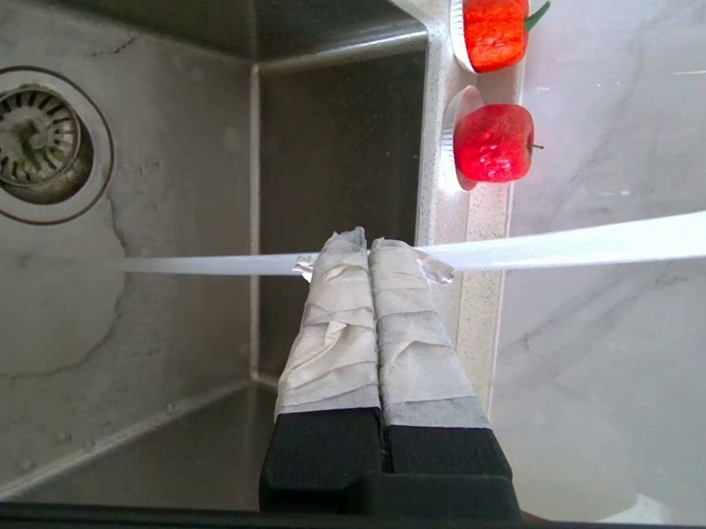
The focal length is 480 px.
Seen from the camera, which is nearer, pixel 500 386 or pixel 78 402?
pixel 78 402

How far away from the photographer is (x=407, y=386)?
90 millimetres

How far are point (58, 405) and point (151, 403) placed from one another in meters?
0.094

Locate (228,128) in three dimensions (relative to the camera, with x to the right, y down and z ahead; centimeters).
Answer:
(-13.3, -14.4, 50.1)

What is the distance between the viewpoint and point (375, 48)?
46.7cm

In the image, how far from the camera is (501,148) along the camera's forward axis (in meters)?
0.468

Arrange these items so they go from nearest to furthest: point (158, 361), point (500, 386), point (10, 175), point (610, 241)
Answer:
point (610, 241), point (10, 175), point (158, 361), point (500, 386)

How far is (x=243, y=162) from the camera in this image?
52.1cm

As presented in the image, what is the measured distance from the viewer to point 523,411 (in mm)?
603

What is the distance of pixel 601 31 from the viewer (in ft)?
1.671

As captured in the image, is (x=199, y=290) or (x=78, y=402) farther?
(x=199, y=290)

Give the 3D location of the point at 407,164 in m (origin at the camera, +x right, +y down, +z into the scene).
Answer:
(0.050, -0.096, 0.468)

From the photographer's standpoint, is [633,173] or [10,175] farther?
[633,173]

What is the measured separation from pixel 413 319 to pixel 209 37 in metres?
0.434

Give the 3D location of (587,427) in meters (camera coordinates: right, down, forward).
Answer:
(0.268, 0.188, 0.567)

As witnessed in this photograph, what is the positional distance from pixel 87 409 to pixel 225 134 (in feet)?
0.977

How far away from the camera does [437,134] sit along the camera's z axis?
459 millimetres

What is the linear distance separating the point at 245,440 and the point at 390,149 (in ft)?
1.045

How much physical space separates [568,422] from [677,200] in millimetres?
271

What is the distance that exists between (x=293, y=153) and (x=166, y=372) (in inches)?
10.27

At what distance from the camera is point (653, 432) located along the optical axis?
0.532 metres

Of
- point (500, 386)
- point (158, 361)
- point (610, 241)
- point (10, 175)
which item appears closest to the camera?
point (610, 241)

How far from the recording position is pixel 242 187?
523mm
